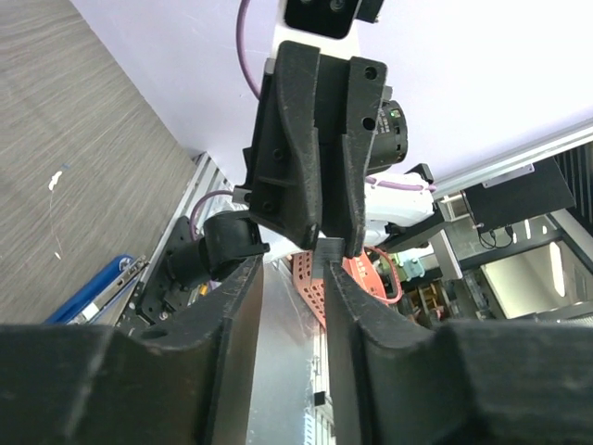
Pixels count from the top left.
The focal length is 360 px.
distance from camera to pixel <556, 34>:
24 in
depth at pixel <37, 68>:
18 in
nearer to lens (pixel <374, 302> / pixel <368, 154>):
pixel <374, 302>
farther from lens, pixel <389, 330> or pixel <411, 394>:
pixel <389, 330>
